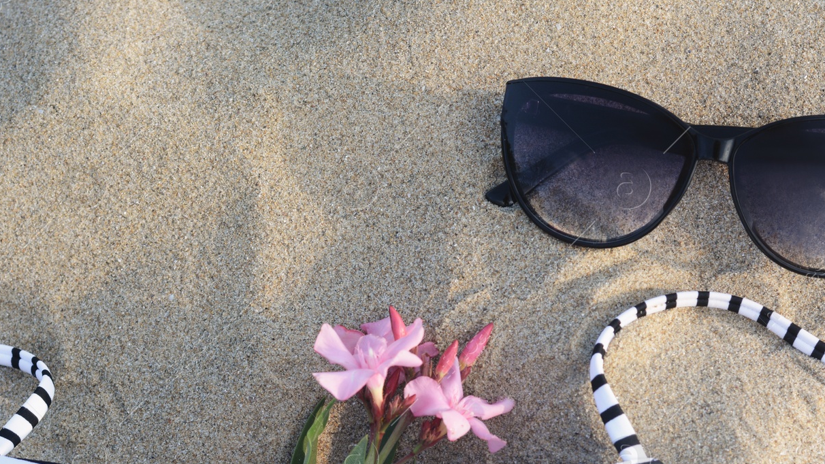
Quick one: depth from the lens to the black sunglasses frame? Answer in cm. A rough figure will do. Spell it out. Twenty-eight centimetres.
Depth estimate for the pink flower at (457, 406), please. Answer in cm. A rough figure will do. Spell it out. Twenty-five centimetres.
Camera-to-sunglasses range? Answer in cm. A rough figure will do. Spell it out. Twenty-eight centimetres.
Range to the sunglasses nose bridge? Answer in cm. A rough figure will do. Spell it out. Twenty-eight centimetres.
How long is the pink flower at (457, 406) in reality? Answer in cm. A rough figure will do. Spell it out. Three centimetres.
